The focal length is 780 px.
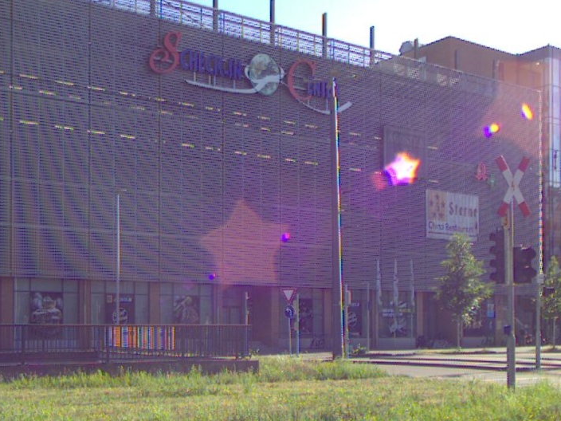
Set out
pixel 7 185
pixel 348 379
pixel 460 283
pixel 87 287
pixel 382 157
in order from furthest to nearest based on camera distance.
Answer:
pixel 382 157, pixel 460 283, pixel 87 287, pixel 7 185, pixel 348 379

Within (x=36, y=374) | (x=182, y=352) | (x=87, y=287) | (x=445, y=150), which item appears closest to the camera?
(x=36, y=374)

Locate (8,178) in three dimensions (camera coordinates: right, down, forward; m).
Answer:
(-16.54, -2.07, 46.46)

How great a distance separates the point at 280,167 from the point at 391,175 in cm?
1117

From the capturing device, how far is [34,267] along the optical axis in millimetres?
46624

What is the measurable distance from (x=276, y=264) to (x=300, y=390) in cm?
4310

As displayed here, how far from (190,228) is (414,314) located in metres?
24.3

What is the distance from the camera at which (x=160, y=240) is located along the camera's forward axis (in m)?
53.5

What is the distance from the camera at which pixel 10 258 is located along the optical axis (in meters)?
45.7

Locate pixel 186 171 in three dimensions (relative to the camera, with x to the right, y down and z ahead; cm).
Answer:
(-663, -266, 5546)

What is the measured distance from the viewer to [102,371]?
1953cm

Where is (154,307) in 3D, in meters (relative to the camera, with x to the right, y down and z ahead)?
(-8.53, 6.26, 52.76)

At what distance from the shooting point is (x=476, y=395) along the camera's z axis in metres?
15.5

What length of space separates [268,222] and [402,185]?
14885 mm

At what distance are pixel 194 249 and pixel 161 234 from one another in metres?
2.79

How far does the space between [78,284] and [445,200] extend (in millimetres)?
36270

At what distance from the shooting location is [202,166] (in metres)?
55.9

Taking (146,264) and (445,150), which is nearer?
(146,264)

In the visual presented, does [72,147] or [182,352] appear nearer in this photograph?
[182,352]

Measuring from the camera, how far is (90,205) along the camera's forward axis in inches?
1958

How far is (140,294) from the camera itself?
52663mm

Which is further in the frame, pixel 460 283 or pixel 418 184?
pixel 418 184

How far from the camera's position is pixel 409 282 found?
227 feet
